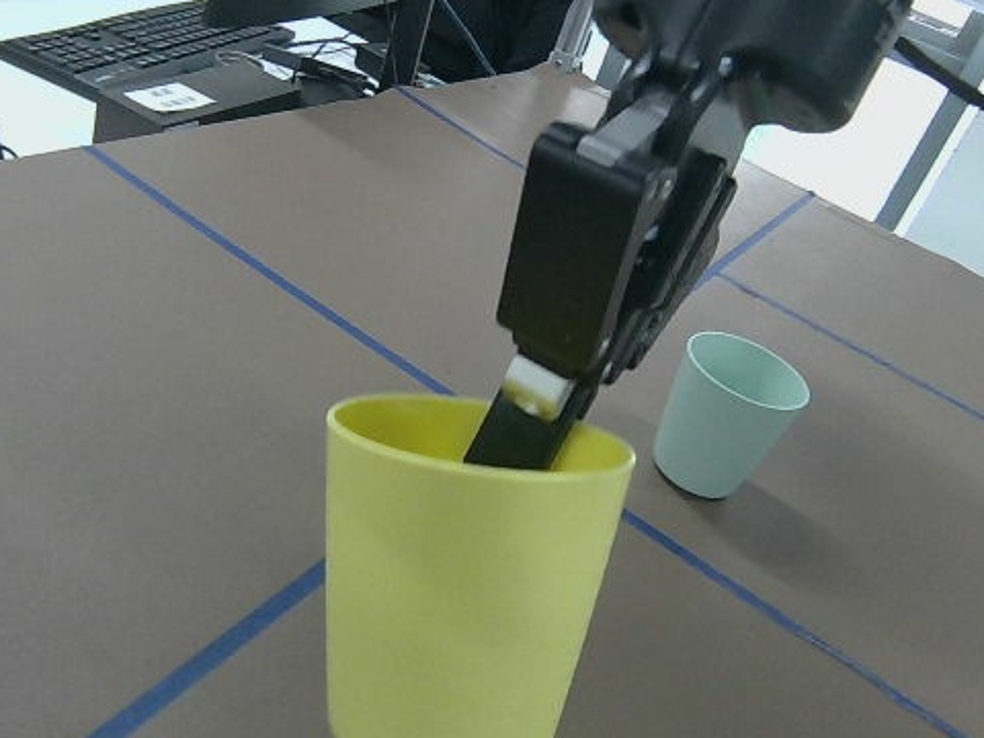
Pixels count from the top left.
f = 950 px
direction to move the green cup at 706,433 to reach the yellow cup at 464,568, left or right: left
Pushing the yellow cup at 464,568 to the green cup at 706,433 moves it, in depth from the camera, farther
